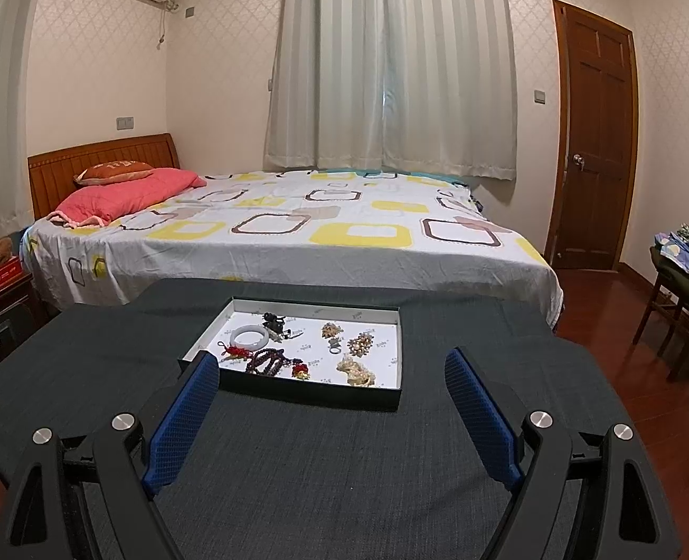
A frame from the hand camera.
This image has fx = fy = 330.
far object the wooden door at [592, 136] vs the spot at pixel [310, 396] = wooden door at [592, 136]
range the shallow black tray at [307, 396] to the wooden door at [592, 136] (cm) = 248.6
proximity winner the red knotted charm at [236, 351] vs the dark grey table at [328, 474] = dark grey table
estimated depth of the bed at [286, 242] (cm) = 79.4
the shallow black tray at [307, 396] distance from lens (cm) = 41.6
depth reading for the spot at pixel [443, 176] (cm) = 190.8
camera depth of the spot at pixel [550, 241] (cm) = 202.1
